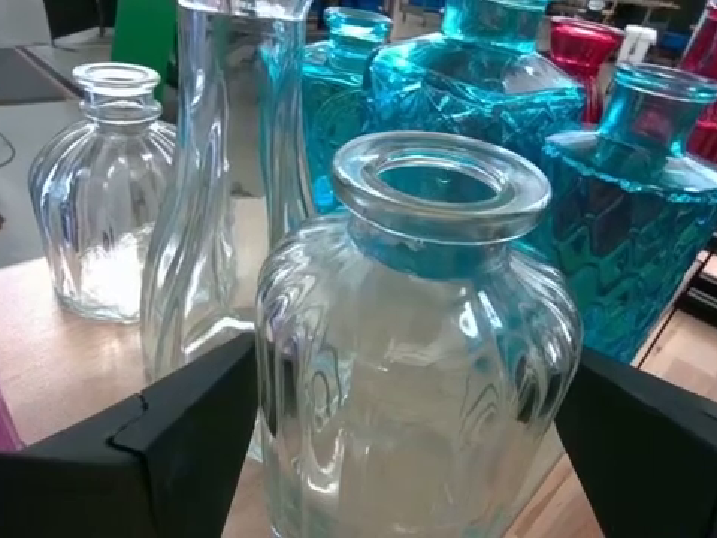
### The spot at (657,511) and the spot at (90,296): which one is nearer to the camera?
the spot at (657,511)

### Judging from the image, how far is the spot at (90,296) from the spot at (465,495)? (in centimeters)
14.5 cm

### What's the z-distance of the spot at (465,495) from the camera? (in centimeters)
8.9 cm

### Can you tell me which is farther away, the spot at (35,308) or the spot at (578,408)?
the spot at (35,308)

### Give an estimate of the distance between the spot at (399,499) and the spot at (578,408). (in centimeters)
3.8 cm

